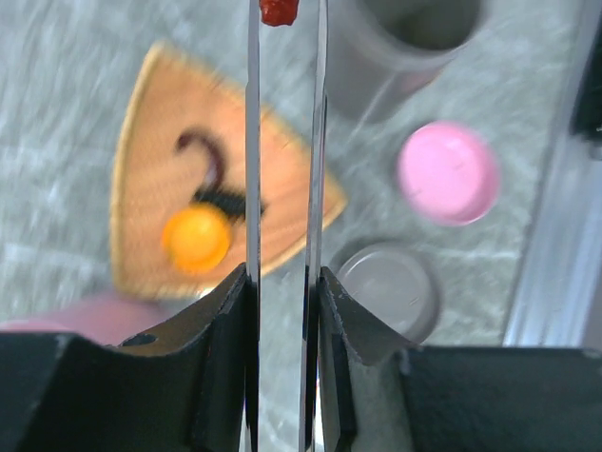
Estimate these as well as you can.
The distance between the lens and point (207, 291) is 0.36 m.
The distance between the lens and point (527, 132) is 0.43 m.
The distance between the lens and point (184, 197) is 0.38 m.
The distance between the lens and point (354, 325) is 0.09 m.
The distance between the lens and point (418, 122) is 0.42 m.
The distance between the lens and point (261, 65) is 0.40 m.
